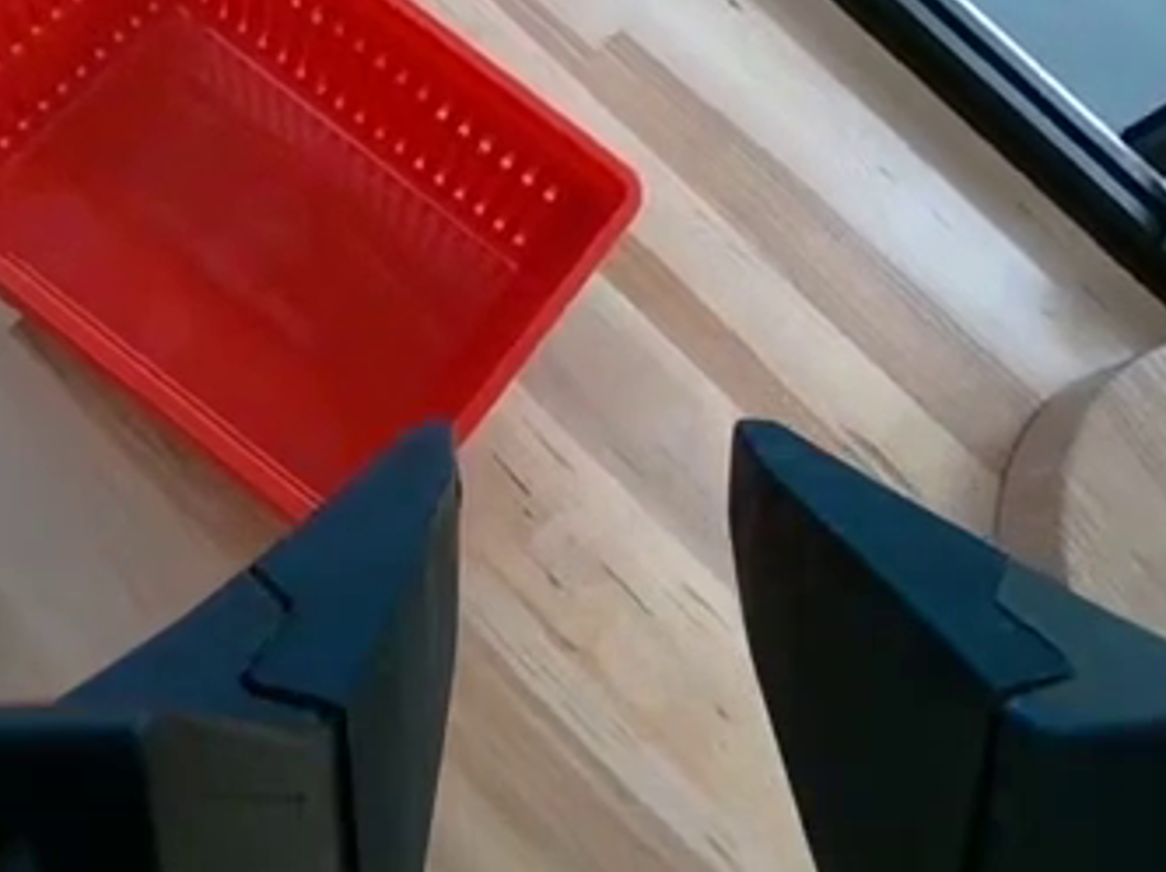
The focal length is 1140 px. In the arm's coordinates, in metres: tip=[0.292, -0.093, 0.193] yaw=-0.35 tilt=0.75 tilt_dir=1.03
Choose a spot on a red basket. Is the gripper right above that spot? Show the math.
Red basket: pixel (218, 169)
Going straight down, the gripper lands at: (397, 631)
Gap right in the image: about -0.055 m
Gap up in the image: about 0.126 m
Image right, in the arm's axes = (cos(yaw), sin(yaw)) = (cos(-0.35), sin(-0.35)) = (0.939, -0.343)
Image up, in the arm's axes = (-sin(yaw), cos(yaw)) = (0.343, 0.939)
Move = gap right * image right + gap up * image up = -0.055 * (0.939, -0.343) + 0.126 * (0.343, 0.939) = (-0.008, 0.137) m
New position = tip + move = (0.292, -0.093) + (-0.008, 0.137) = (0.284, 0.044) m
Distance to move = sqrt((-0.008)^2 + 0.137^2) = 0.137 m
Lined up (within 0.02 m)? 0.137 >= 0.02, so no
